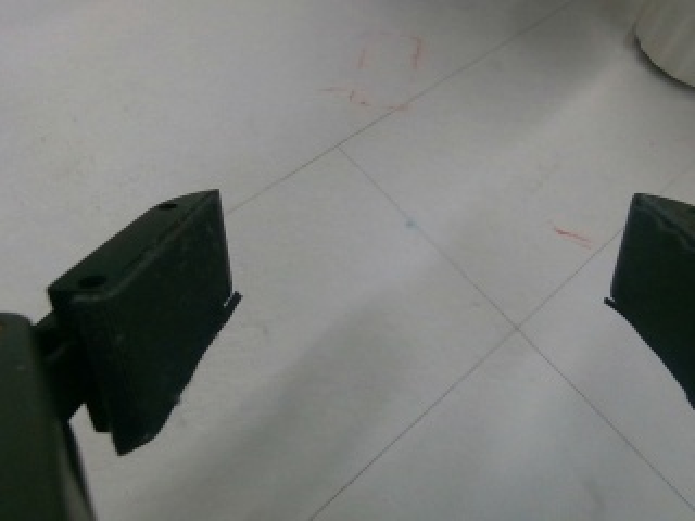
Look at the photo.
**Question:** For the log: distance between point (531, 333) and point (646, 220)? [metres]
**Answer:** about 0.070 m

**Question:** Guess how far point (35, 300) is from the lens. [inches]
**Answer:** about 5.8 in

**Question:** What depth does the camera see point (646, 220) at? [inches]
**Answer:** about 3.1 in

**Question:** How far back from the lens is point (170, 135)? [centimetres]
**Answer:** about 17.7 cm

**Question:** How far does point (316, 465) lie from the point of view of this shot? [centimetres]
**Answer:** about 12.6 cm

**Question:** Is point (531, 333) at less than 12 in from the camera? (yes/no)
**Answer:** yes

